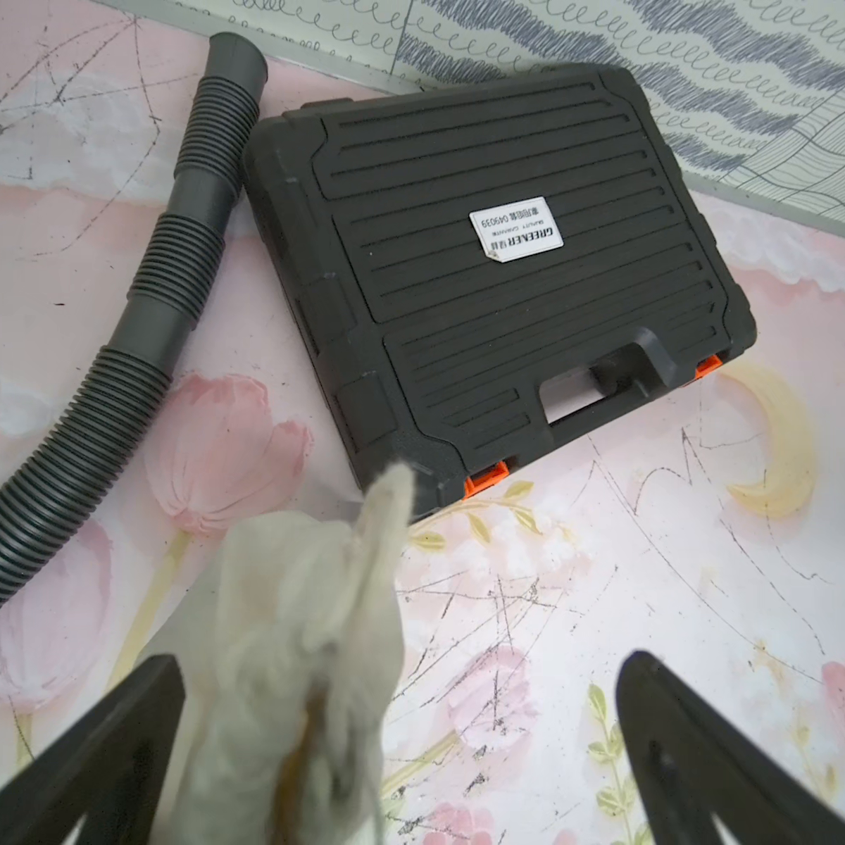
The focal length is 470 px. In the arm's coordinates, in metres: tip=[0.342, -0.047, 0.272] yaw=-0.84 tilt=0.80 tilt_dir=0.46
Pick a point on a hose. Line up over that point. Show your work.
Hose: at (114, 400)
Spot straight below the gripper: (304, 597)
Gap right in the image ≈ -0.123 m
Gap up in the image ≈ 0.112 m
Image right, in the arm's axes = (cos(yaw), sin(yaw)) = (cos(-0.84), sin(-0.84)) = (0.667, -0.745)
Image up, in the arm's axes = (-sin(yaw), cos(yaw)) = (0.745, 0.667)
Move = gap right × image right + gap up × image up = -0.123 × (0.667, -0.745) + 0.112 × (0.745, 0.667) = (0.001, 0.166) m
Target = tip + move = (0.342, -0.047) + (0.001, 0.166) = (0.343, 0.119) m
Distance to move = √(0.001² + 0.166²) = 0.166 m
Lined up to begin with (within 0.02 m)? 0.166 ≥ 0.02, so no
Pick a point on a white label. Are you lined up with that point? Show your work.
White label: at (517, 230)
Spot straight below the gripper: (304, 597)
Gap right in the image ≈ 0.139 m
Gap up in the image ≈ 0.243 m
Image right, in the arm's axes = (cos(yaw), sin(yaw)) = (cos(-0.84), sin(-0.84)) = (0.667, -0.745)
Image up, in the arm's axes = (-sin(yaw), cos(yaw)) = (0.745, 0.667)
Move = gap right × image right + gap up × image up = 0.139 × (0.667, -0.745) + 0.243 × (0.745, 0.667) = (0.274, 0.059) m
Target = tip + move = (0.342, -0.047) + (0.274, 0.059) = (0.616, 0.012) m
Distance to move = √(0.274² + 0.059²) = 0.280 m
Lined up (within 0.02 m)? 0.280 ≥ 0.02, so no
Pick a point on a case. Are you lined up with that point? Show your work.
Case: at (438, 332)
Spot straight below the gripper: (304, 597)
Gap right in the image ≈ 0.074 m
Gap up in the image ≈ 0.159 m
Image right, in the arm's axes = (cos(yaw), sin(yaw)) = (cos(-0.84), sin(-0.84)) = (0.667, -0.745)
Image up, in the arm's axes = (-sin(yaw), cos(yaw)) = (0.745, 0.667)
Move = gap right × image right + gap up × image up = 0.074 × (0.667, -0.745) + 0.159 × (0.745, 0.667) = (0.168, 0.051) m
Target = tip + move = (0.342, -0.047) + (0.168, 0.051) = (0.510, 0.004) m
Distance to move = √(0.168² + 0.051²) = 0.176 m
Lined up (within 0.02 m)? 0.176 ≥ 0.02, so no
